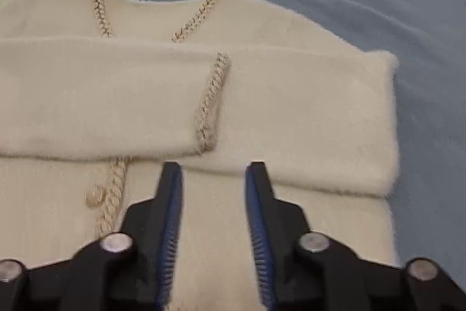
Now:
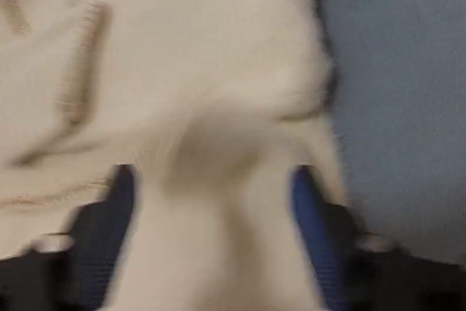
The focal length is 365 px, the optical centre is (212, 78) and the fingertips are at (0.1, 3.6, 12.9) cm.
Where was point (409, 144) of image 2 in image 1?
[427, 229]
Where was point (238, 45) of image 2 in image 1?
[348, 141]
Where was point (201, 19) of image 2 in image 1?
[319, 112]
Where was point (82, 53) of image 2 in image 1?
[214, 93]
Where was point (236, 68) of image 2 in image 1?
[346, 156]
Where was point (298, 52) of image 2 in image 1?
[389, 162]
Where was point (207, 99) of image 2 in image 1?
[321, 168]
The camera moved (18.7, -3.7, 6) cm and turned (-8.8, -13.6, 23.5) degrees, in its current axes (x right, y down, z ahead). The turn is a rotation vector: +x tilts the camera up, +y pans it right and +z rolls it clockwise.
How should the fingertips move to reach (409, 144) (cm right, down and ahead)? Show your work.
Same point in image 1: (427, 229)
Lens distortion: too large to triangulate
Depth ≈ 16.5 cm
Right of the camera ≈ 10.1 cm
Down from the camera ≈ 3.4 cm
From the fingertips = (right, down, depth) - fingertips = (10.1, 3.4, 16.5) - (0.1, 3.6, 12.9) = (10.0, -0.2, 3.6) cm
Between the fingers? no
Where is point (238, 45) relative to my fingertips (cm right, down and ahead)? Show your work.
Same point in image 1: (348, 141)
Lens distortion: small
With the camera's turn undone = (348, 141) rotated by (8.8, 13.6, -23.5) degrees = (460, 4)
Disparity in x = 460 - 238 = 222 px
Pixels from centre = 460 - 212 = 248 px
Depth = (focal length * move right - pixels from centre * move ahead) / disparity = (365 * 18.7 - 248 * 6) / 222 = (6825.5 - 1488) / 222 = 5337.5 / 222 = 24.0 cm
Right of the camera = (x - centre x) * depth / focal length = (238 - 212) * 24.0 / 365 = 1.7 cm
Down from the camera = (y - centre y) * depth / focal length = (45 - 78) * 24.0 / 365 = -2.2 cm
From the fingertips = (right, down, depth) - fingertips = (1.7, -2.2, 24.0) - (0.1, 3.6, 12.9) = (1.6, -5.8, 11.1) cm
Between the fingers? no
